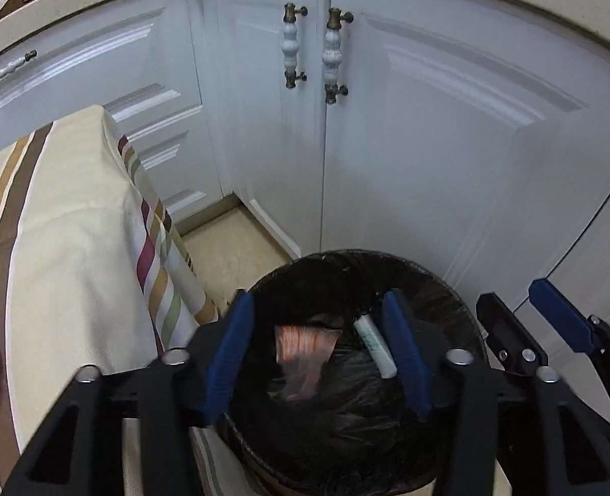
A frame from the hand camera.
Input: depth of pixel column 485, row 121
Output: Roughly 219mm
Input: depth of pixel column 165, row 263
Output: Roughly 227mm
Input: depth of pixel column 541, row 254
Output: Roughly 234mm
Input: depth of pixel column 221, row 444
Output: Roughly 222mm
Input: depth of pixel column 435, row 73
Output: Roughly 232mm
